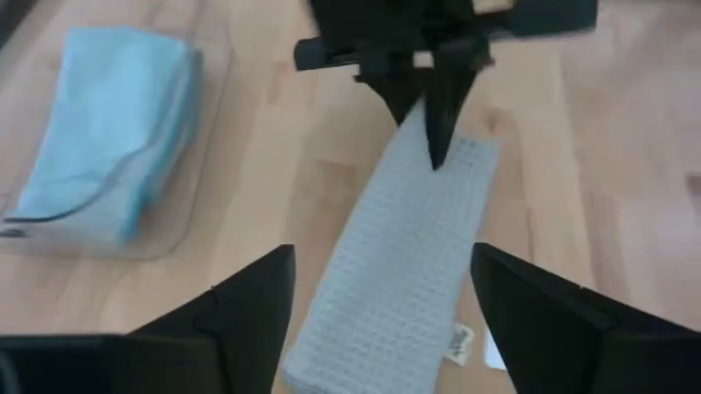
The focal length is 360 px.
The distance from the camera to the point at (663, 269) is 26.4 cm.
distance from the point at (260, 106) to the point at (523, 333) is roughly 28.4 cm
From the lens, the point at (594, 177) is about 29.4 cm away.
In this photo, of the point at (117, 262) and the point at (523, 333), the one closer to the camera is the point at (523, 333).
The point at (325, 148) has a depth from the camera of 29.7 cm.
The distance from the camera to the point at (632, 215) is 28.2 cm.
